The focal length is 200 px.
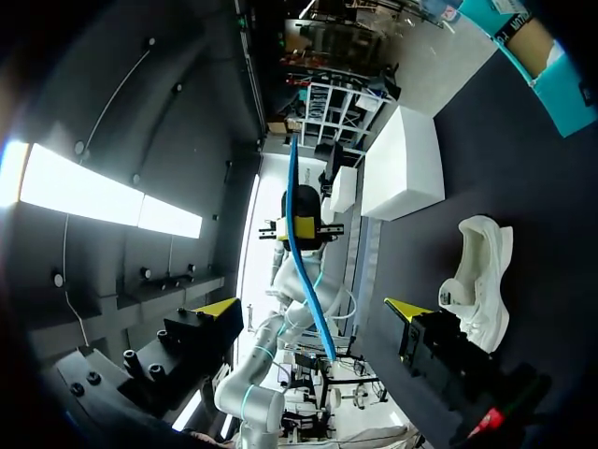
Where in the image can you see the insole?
(291,204)

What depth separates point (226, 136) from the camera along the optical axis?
4077 millimetres

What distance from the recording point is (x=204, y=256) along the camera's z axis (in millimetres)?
4181

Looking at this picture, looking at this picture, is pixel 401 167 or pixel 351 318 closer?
pixel 401 167

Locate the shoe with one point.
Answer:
[480, 282]

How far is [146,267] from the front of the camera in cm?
208.2

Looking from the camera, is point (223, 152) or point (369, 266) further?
point (223, 152)

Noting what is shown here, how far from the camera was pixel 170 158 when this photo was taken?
2330 millimetres

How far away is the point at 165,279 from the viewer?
102.95 inches

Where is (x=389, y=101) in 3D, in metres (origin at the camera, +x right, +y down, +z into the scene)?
(1.265, -2.145, 2.584)

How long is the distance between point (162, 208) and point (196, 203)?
92.42 inches

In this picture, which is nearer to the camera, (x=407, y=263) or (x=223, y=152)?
(x=407, y=263)

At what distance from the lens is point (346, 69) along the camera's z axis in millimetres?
2578

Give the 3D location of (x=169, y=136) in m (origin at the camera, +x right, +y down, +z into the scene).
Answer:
(-2.166, -1.419, 2.119)

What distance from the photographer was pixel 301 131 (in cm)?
459.3

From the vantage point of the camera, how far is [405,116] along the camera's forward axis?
48.4 centimetres

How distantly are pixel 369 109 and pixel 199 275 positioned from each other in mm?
4994

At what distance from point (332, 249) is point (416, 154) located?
5.980ft

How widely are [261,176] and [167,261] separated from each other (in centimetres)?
325.3
